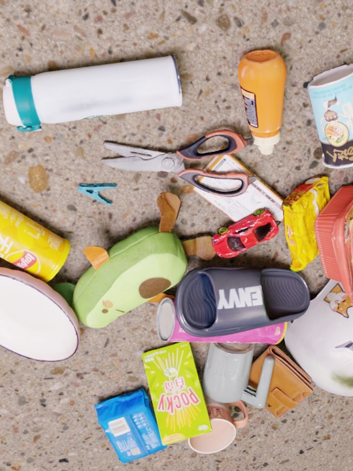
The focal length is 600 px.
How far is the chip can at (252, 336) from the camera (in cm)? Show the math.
Opposite edges: (156, 316), (279, 343)
Real size parallel to the image plane ≈ 20.6 cm
Apparent size = √((279 − 156)² + (343 − 316)²) = 126 px
Depth = focal length × real size / apparent size = 600 × 20.6 / 126 = 98.1 cm
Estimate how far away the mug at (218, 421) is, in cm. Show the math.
Opposite edges: (234, 401), (207, 454)
Real size parallel to the image plane ≈ 10.6 cm
Apparent size = √((234 − 207)² + (454 − 401)²) = 59 px
Depth = focal length × real size / apparent size = 600 × 10.6 / 59 = 107.8 cm
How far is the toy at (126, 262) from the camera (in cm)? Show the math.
Opposite edges: (58, 293), (179, 198)
Real size parallel to the image plane ≈ 23.1 cm
Apparent size = √((179 − 58)² + (293 − 198)²) = 154 px
Depth = focal length × real size / apparent size = 600 × 23.1 / 154 = 90.0 cm
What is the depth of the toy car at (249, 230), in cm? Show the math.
Opposite edges: (213, 249), (274, 219)
Real size parallel to the image plane ≈ 10.6 cm
Apparent size = √((274 − 213)² + (249 − 219)²) = 68 px
Depth = focal length × real size / apparent size = 600 × 10.6 / 68 = 93.5 cm
